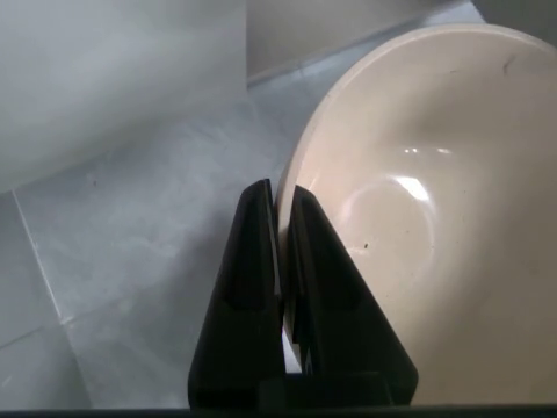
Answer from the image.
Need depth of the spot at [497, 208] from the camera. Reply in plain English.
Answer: The spot at [497, 208] has a depth from the camera of 168 millimeters.
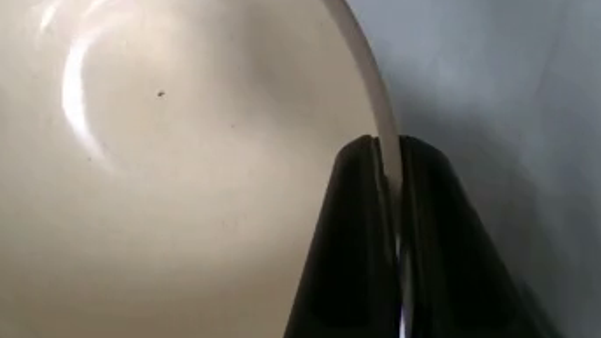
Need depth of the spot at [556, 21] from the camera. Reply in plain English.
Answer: The spot at [556, 21] has a depth from the camera of 559 millimeters.
